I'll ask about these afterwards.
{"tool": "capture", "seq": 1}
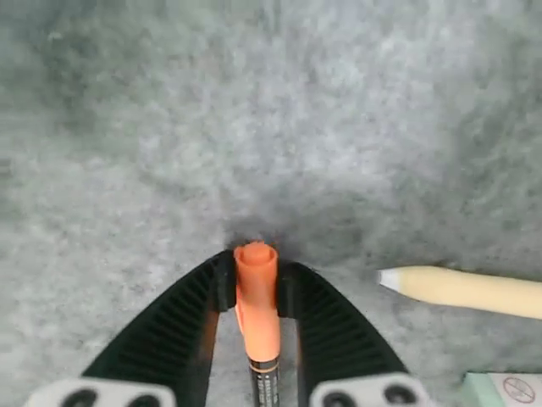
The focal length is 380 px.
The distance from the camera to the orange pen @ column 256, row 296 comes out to 11.2 centimeters.
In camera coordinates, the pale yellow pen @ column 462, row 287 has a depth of 11.4 centimeters.
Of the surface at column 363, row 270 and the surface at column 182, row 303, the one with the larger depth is the surface at column 363, row 270.
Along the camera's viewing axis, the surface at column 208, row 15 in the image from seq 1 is 9.0 centimeters out.
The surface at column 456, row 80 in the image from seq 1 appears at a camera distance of 9.5 centimeters.
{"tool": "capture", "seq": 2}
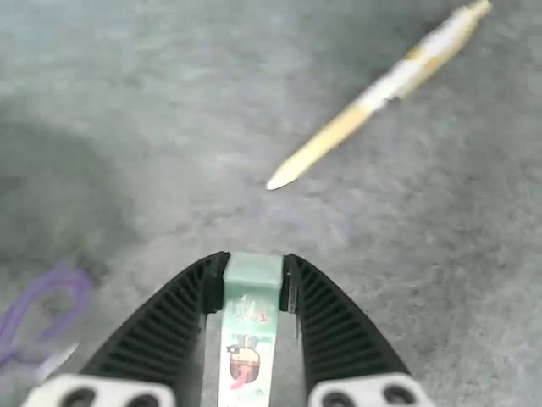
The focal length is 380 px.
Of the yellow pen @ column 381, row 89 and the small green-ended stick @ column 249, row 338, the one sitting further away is the yellow pen.
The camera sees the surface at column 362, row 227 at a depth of 23.3 centimeters.
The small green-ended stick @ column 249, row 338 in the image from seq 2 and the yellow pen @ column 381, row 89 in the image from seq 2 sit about 14.5 centimeters from each other.
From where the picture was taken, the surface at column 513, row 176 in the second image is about 22.2 centimeters away.
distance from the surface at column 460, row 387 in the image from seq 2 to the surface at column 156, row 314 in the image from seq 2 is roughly 24.5 centimeters
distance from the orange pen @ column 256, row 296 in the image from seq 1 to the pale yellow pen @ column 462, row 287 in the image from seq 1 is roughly 6.2 centimeters
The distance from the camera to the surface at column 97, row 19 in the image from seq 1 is 9.1 centimeters.
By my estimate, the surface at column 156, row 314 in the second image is 9.7 centimeters from the camera.
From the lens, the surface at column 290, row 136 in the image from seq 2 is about 21.9 centimeters away.
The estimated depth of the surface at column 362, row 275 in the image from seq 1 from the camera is 12.3 centimeters.
